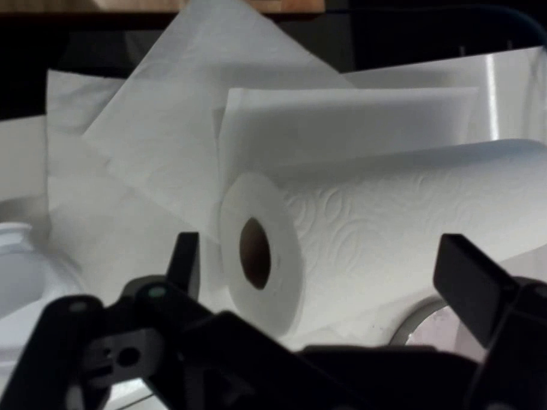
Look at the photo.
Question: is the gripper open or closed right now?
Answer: it's open, with a wide gap between its two fingers.

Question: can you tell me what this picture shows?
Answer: a black gripper reaches over a roll of white paper towels lying on its side, with loose white sheets behind it.

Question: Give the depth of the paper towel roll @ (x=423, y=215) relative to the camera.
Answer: 0.293 m

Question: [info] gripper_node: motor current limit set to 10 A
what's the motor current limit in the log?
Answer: the motor current limit is set to 10 A.

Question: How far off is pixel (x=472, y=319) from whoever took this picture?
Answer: 0.142 m

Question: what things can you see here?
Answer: paper towel roll, loose white sheets, black gripper fingers

